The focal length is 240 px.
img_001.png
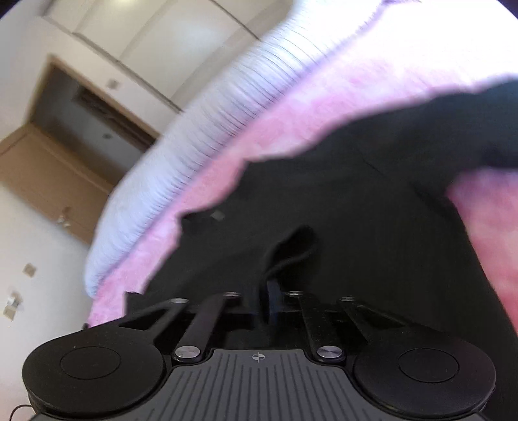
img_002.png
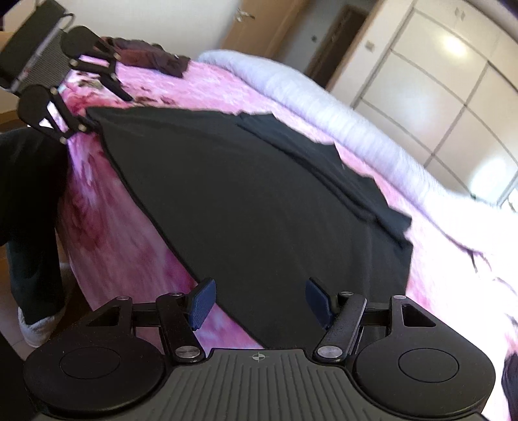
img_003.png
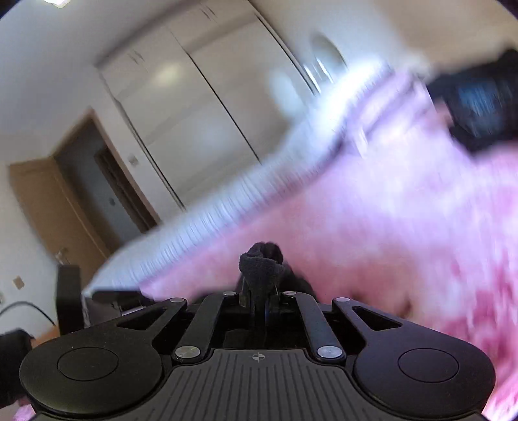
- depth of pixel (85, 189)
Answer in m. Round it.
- 2.0 m
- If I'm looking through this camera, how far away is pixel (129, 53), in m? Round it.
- 1.4 m
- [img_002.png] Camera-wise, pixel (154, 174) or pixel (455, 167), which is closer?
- pixel (154, 174)
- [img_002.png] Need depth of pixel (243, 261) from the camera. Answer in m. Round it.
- 0.2 m
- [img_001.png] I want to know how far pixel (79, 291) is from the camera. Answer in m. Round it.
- 1.3 m
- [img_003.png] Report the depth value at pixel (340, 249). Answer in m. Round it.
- 0.2 m
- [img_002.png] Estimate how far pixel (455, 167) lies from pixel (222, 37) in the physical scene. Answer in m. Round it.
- 2.1 m
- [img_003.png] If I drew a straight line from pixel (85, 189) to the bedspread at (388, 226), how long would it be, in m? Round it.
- 2.7 m
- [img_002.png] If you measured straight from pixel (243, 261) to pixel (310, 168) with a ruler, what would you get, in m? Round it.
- 0.3 m
